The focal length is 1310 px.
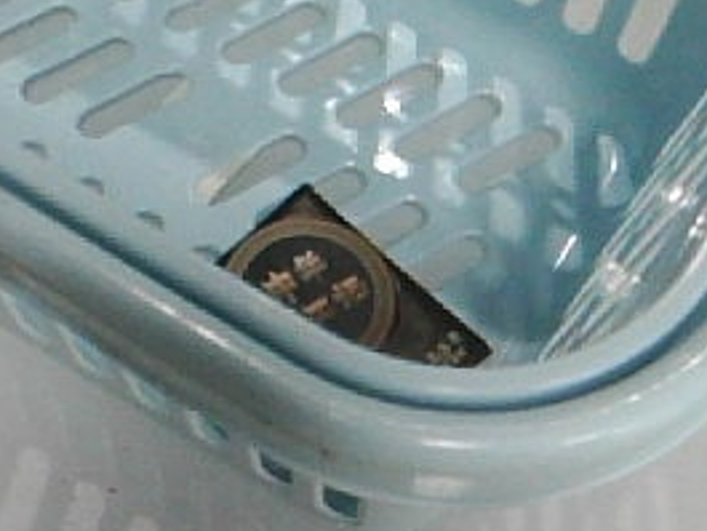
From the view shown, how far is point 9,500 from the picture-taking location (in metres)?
0.366

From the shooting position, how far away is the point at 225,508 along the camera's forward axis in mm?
369

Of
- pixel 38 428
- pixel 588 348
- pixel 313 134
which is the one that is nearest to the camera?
pixel 588 348

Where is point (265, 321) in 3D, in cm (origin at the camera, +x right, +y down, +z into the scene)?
(-1.3, 0.8, 19.4)

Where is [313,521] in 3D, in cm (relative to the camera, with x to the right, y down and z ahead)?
(-1.1, 7.3, 36.9)

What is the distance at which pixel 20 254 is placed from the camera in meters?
0.199

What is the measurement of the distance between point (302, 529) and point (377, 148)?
4.84 inches

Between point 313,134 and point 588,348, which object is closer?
point 588,348

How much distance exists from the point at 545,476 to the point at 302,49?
262 mm

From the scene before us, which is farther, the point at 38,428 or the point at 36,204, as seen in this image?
the point at 38,428

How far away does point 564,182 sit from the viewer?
16.34 inches

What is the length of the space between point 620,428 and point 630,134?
0.798 ft

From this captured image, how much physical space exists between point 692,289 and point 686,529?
193 millimetres

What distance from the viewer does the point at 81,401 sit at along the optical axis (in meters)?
0.379

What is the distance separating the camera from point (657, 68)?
403 millimetres

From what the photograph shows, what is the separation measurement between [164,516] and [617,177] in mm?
175

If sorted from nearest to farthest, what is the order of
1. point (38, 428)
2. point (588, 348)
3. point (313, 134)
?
point (588, 348)
point (38, 428)
point (313, 134)

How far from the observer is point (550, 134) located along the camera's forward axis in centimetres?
42.2

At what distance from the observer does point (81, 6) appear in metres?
0.431

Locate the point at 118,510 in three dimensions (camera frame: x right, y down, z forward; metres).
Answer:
(-0.067, 0.070, 0.367)

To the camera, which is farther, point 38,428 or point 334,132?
point 334,132

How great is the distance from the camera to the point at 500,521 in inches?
14.70

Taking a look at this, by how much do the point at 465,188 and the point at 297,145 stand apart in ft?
0.178
